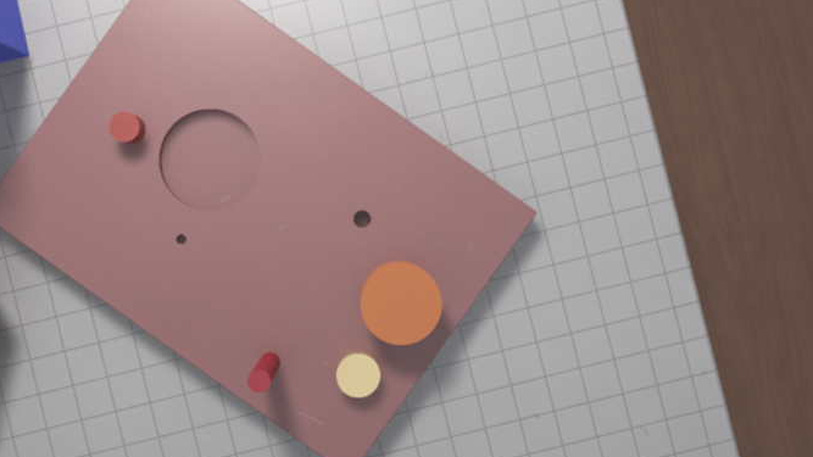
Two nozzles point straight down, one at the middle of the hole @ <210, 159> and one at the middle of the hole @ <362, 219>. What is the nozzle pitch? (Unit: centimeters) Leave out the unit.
7
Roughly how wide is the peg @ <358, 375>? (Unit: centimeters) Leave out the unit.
2
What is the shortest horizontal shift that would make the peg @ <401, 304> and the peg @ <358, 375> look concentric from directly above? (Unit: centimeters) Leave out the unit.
4
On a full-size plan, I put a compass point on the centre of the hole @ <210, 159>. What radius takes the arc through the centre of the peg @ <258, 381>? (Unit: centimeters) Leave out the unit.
10
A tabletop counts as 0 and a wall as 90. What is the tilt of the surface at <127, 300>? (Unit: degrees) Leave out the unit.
0
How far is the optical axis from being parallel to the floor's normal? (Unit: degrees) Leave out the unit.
4
